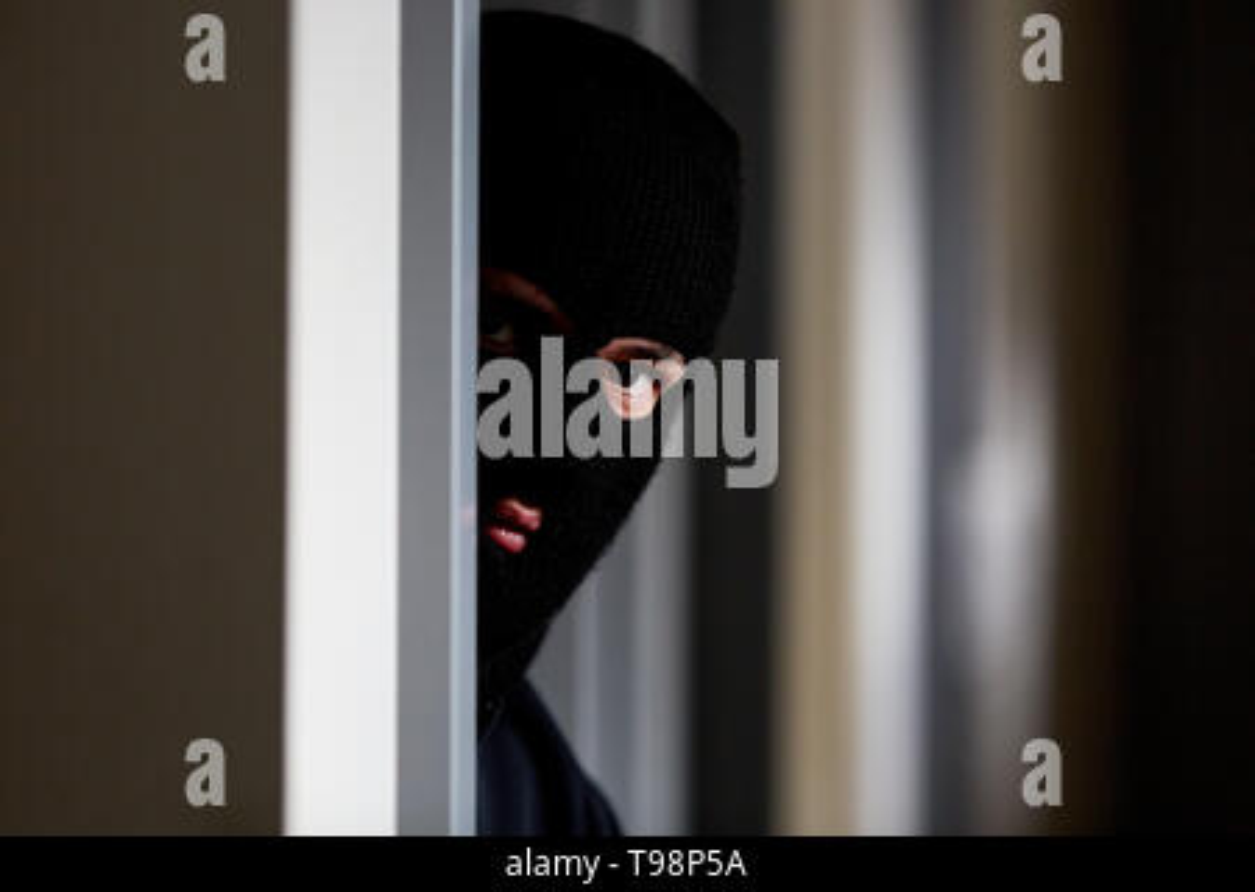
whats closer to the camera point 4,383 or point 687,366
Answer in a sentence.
Measured from the camera, the closer of point 4,383 and point 687,366 is point 4,383.
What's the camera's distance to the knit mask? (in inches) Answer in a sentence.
The photo places the knit mask at a depth of 27.4 inches.
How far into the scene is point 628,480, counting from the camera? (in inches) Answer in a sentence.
By my estimate, point 628,480 is 28.3 inches from the camera.
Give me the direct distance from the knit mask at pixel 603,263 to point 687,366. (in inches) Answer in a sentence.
The actual distance between the knit mask at pixel 603,263 and point 687,366 is close to 2.4 inches.
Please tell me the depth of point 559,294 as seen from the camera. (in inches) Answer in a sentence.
The z-distance from the camera to point 559,294 is 27.2 inches.
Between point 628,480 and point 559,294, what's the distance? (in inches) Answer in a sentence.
The distance from point 628,480 to point 559,294 is 3.3 inches.
